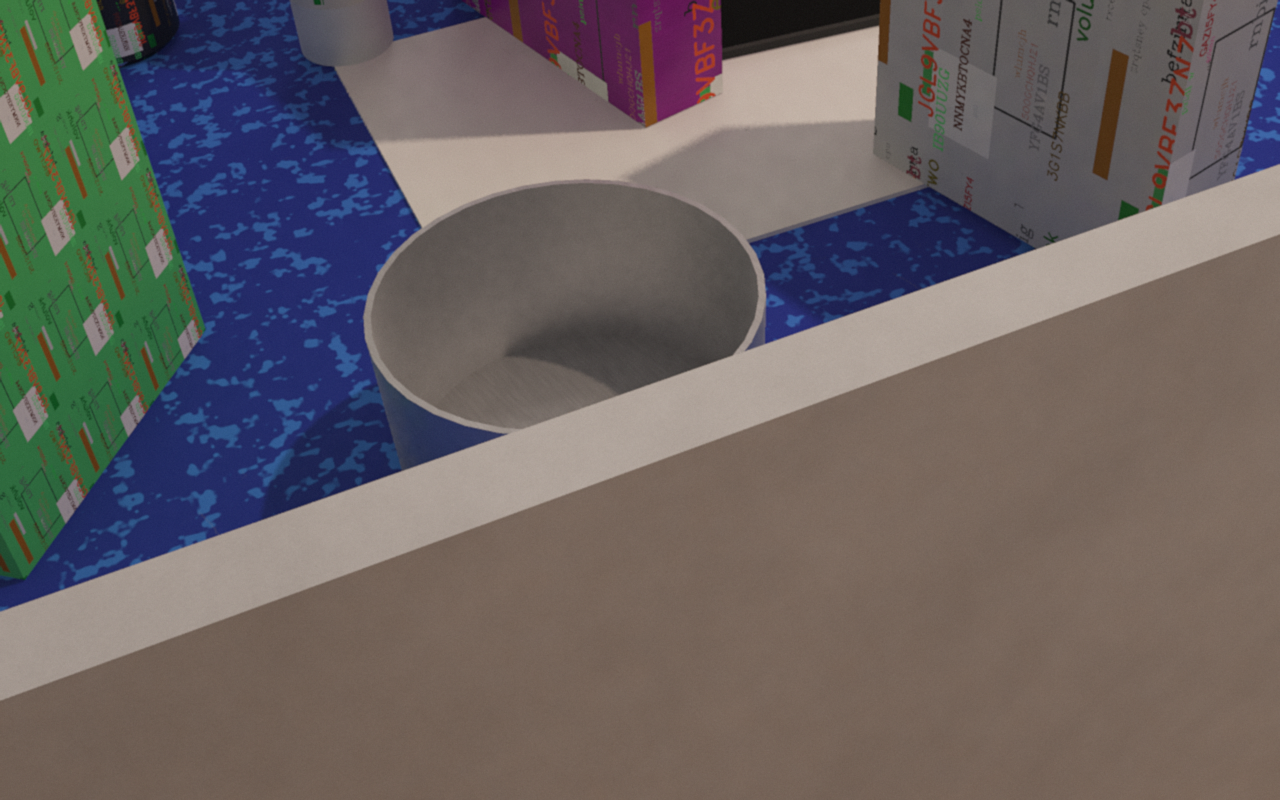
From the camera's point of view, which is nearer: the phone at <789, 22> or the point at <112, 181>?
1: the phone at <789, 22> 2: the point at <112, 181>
2
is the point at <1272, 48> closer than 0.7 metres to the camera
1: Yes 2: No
2
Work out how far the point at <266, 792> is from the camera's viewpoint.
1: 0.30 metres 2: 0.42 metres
1
